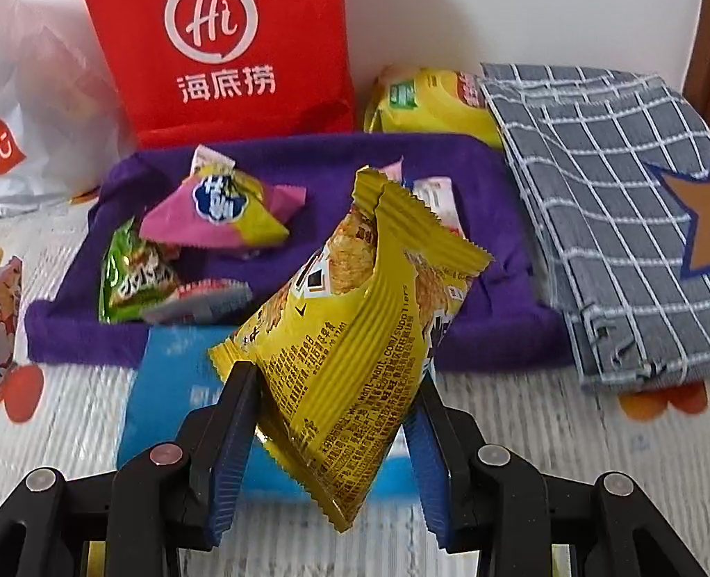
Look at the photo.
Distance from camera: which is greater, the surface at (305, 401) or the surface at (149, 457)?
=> surface at (305, 401)
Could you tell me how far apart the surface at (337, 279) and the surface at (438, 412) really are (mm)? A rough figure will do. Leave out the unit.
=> 38
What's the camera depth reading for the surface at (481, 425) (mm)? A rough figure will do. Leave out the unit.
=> 236
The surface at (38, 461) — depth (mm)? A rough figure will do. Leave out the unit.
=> 219
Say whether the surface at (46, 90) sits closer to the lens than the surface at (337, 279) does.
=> No.
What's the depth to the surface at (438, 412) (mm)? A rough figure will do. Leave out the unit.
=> 95
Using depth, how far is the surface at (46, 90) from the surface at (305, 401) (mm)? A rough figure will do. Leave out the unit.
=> 412
